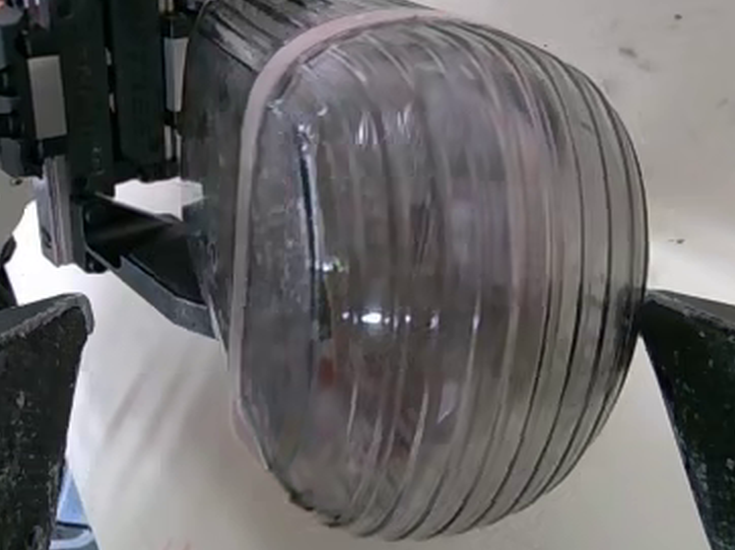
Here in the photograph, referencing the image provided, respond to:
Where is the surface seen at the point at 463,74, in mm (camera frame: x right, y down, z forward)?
(11, -23, 90)

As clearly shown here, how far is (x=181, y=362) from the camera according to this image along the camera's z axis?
33.1cm

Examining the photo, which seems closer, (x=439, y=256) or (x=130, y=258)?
(x=439, y=256)

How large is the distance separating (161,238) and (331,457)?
0.313 feet

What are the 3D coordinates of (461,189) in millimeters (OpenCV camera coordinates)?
(10, -9, 86)

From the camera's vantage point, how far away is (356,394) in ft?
0.288

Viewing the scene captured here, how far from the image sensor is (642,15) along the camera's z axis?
210 millimetres

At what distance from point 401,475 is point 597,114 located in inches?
1.91

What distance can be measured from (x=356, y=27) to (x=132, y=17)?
0.273 ft

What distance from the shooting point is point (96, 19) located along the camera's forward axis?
0.514ft

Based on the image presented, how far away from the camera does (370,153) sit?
0.276 ft

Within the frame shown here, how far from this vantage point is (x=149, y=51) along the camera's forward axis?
167 mm

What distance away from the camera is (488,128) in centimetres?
8.8

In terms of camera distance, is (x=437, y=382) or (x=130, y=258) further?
(x=130, y=258)

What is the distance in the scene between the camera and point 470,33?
0.097m

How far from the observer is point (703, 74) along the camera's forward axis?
0.630 feet

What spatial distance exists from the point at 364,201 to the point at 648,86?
0.142 m

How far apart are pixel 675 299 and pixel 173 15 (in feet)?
0.395

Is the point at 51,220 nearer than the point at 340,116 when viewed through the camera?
No

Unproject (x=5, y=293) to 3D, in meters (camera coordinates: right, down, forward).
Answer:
(-0.165, 0.008, 0.345)

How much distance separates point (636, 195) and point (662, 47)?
122mm
